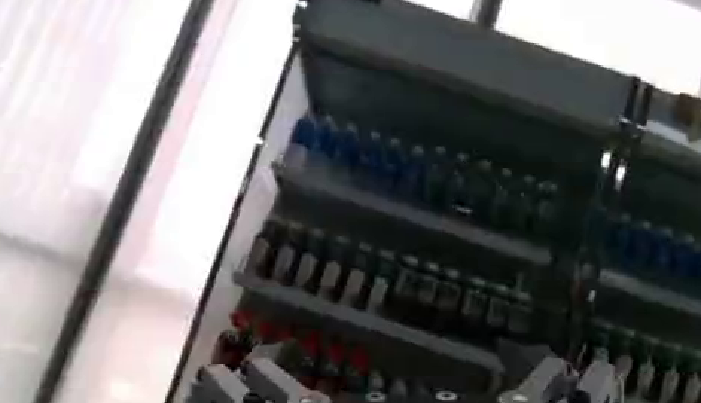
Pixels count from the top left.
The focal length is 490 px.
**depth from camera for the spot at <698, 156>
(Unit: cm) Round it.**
144 cm

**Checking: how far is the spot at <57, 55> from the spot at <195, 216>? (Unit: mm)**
947 mm

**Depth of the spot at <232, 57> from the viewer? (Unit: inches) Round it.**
89 in

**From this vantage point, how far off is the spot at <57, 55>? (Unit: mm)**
2232 mm

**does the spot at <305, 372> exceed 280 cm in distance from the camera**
no

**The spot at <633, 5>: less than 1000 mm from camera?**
no

